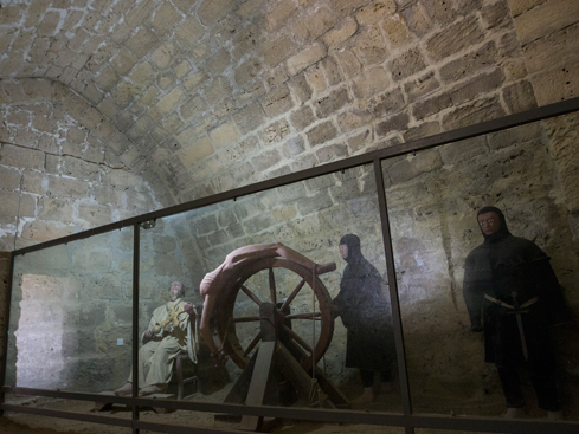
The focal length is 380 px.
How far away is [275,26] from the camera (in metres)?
3.65

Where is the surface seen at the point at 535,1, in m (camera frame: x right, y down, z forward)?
(1.63, -1.43, 2.71)

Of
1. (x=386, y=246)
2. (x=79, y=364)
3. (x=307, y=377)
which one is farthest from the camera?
(x=79, y=364)

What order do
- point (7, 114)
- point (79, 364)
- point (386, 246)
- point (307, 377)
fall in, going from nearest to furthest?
point (386, 246) < point (307, 377) < point (79, 364) < point (7, 114)

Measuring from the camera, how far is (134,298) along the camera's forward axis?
303cm

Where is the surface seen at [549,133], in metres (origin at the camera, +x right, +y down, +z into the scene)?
(1.60, -0.51, 2.47)

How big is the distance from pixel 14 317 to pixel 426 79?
16.1 ft

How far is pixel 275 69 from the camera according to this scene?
12.7ft

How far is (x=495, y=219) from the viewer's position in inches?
91.4

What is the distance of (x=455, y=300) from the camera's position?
225 cm

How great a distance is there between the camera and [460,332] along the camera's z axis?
2253 mm

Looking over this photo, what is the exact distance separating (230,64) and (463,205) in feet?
9.17

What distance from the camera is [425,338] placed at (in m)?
2.31

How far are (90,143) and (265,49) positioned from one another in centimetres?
301

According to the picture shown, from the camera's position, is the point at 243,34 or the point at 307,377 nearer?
the point at 307,377

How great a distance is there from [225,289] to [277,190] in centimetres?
85

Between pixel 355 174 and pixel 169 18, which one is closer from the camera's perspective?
pixel 355 174

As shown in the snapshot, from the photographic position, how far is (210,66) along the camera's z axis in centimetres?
414

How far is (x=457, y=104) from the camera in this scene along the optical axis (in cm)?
332

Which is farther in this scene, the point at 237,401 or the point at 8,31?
the point at 8,31

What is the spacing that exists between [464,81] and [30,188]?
16.2 feet

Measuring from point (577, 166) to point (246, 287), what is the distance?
228 centimetres

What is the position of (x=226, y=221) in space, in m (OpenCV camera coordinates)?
(-0.48, 0.04, 2.86)
